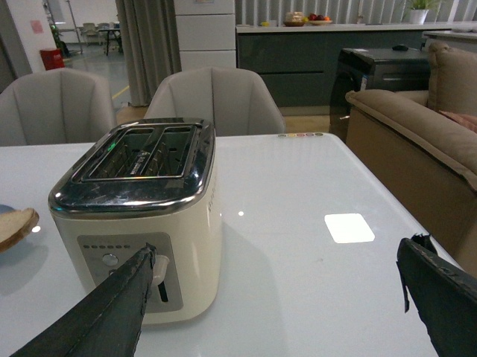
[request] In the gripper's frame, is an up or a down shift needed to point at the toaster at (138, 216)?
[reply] It's down in the gripper's frame.
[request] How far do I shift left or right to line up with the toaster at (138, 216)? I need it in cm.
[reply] 9.4 centimeters left.
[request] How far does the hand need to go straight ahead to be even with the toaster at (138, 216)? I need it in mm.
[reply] 126 millimeters or so.
